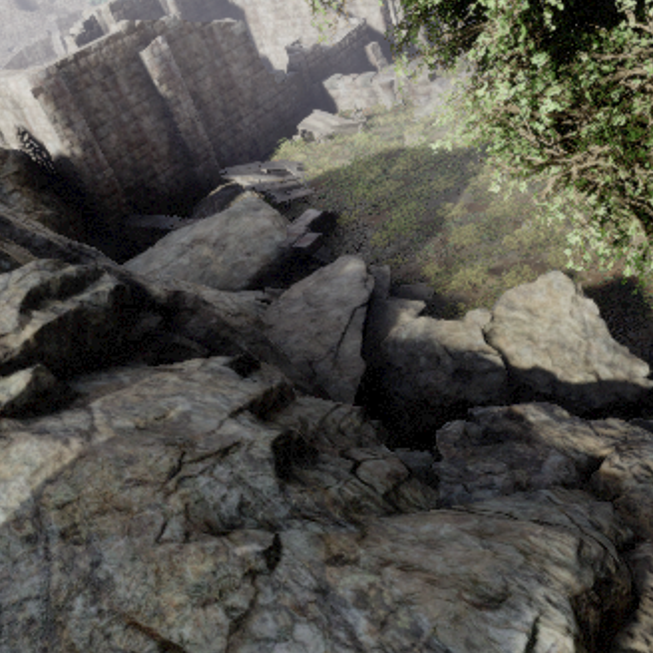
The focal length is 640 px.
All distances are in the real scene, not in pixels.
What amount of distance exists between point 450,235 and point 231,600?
1645cm

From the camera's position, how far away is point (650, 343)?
41.8 feet

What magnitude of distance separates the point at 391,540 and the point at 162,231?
2246cm

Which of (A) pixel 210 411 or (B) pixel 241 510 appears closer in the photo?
(B) pixel 241 510

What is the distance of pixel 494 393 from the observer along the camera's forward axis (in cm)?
1120

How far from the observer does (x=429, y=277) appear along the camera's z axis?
18072mm

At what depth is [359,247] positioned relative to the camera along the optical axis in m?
21.2

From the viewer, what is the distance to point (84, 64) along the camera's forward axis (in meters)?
25.9

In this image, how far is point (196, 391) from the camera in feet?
25.4

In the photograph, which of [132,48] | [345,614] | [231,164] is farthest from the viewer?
[231,164]

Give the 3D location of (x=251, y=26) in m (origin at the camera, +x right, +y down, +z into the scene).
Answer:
(-4.55, -18.94, 42.10)

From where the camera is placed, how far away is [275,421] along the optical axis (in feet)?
24.4

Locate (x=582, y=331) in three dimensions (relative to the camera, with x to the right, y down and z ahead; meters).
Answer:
(4.62, 0.10, 11.08)

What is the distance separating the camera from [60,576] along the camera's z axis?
5.24m

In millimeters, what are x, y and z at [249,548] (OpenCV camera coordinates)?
(-569, 1699, 4852)

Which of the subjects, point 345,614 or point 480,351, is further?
point 480,351

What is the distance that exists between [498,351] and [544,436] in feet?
14.8

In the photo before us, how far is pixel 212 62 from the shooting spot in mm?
30277

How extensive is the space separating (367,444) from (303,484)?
163 cm

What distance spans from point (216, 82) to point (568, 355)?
24.7 metres

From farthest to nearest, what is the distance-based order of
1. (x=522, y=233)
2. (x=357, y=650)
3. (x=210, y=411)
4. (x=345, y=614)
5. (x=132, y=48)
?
(x=132, y=48) → (x=522, y=233) → (x=210, y=411) → (x=345, y=614) → (x=357, y=650)

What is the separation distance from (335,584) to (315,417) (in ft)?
10.3
